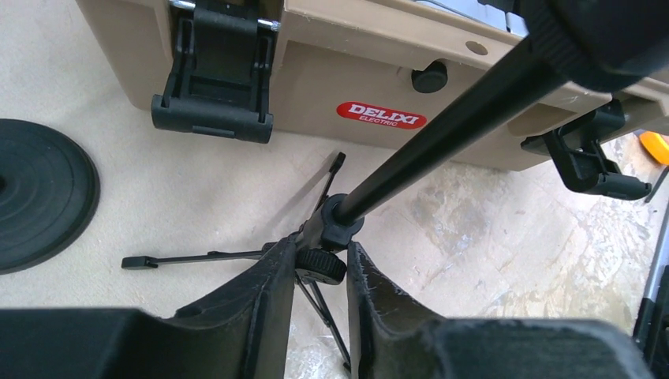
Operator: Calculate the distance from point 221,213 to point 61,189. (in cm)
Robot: approx. 10.9 cm
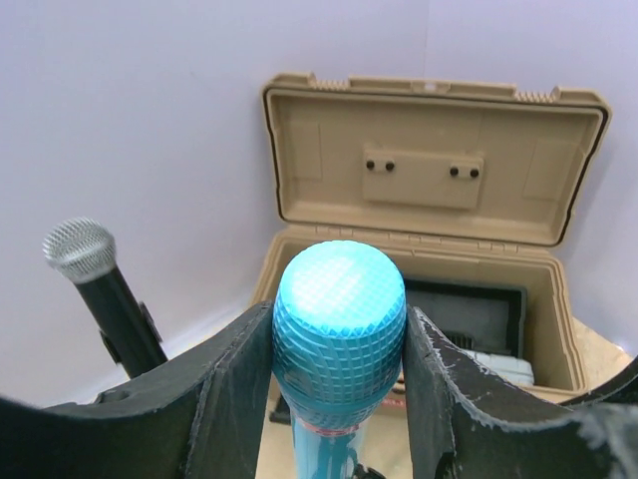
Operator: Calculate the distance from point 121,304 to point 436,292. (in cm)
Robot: approx. 47.8 cm
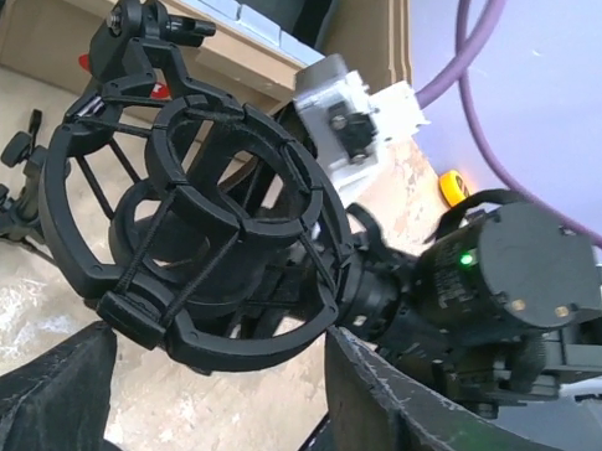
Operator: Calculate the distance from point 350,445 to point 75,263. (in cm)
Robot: approx. 7.6 cm
